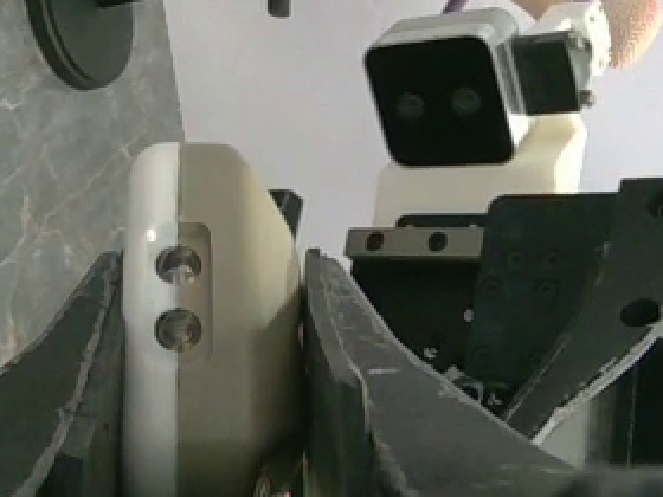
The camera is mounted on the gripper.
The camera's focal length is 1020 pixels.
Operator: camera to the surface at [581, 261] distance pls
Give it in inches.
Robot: The surface at [581, 261] sits about 10.4 in away.
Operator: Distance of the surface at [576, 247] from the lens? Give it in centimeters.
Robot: I'd say 26.5 cm.
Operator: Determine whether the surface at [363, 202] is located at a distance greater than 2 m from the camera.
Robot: no
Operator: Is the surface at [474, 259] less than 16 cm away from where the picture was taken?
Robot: no
